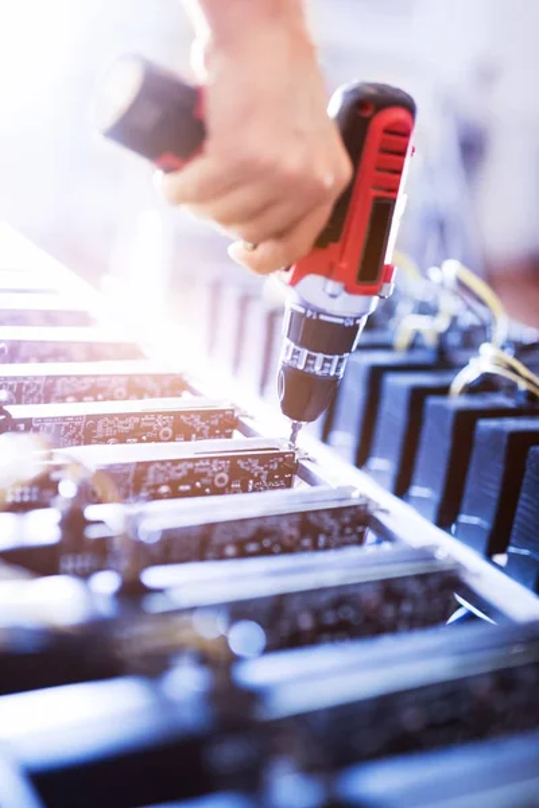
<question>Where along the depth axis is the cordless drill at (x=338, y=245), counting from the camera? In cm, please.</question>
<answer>Approximately 72.0 cm.</answer>
